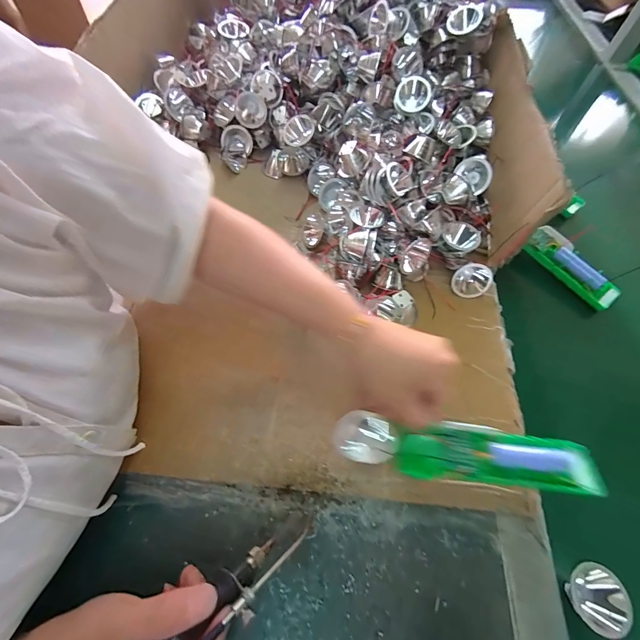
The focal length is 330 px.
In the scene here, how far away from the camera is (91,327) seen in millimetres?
244

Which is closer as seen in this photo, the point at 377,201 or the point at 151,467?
the point at 151,467

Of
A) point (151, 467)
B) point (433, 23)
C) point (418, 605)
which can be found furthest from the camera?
point (433, 23)

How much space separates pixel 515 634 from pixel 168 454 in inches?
12.26

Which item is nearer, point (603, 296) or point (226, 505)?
point (226, 505)

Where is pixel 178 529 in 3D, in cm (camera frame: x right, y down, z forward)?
(-11.9, 17.7, 28.1)

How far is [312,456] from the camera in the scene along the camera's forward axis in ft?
1.015

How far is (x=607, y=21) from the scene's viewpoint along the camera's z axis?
0.762 metres

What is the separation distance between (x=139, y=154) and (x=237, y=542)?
1.016 ft

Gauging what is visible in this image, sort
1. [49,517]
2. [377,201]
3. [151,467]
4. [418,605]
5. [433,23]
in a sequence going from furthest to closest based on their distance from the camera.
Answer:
1. [433,23]
2. [377,201]
3. [151,467]
4. [418,605]
5. [49,517]

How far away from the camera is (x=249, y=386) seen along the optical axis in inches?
13.31

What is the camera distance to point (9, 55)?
0.568 feet

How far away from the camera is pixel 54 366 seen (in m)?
0.217

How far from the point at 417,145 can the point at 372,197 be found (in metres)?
0.075

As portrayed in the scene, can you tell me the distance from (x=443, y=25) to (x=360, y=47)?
0.405 ft

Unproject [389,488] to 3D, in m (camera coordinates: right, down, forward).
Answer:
(0.062, 0.151, 0.298)

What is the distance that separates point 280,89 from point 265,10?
0.138 meters

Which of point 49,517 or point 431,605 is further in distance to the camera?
point 431,605

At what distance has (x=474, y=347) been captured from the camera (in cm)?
36.7

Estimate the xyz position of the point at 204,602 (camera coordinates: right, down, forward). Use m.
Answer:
(-0.071, 0.172, 0.204)

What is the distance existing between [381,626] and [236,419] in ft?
0.652

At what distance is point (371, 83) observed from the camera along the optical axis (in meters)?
0.416

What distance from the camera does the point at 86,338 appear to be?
9.42 inches
